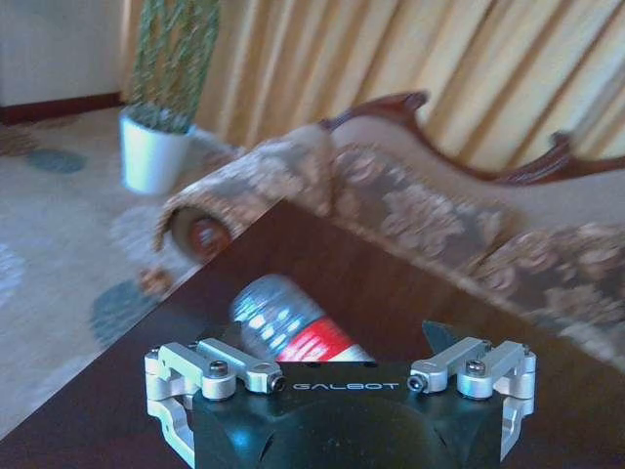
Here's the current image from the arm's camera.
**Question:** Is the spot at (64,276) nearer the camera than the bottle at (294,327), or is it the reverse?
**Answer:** bottle at (294,327)

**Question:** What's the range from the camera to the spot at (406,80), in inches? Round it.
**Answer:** 80

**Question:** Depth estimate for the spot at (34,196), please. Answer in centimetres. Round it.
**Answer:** 160

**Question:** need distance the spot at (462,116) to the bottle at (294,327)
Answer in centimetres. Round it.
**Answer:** 200

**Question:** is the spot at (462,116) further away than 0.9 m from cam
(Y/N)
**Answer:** Y

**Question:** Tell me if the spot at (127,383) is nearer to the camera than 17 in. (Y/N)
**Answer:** Y

